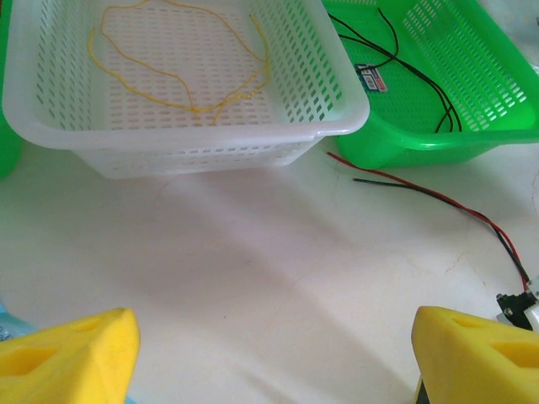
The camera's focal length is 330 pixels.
From the camera's view, is my hand to the left of the white basket at x=62, y=104?
no
I need the label at the white basket at x=62, y=104. Do I move it left or right in the picture?
left
Is the white basket at x=62, y=104 a place that the label reaches by moving closer to the camera or farther from the camera?
closer
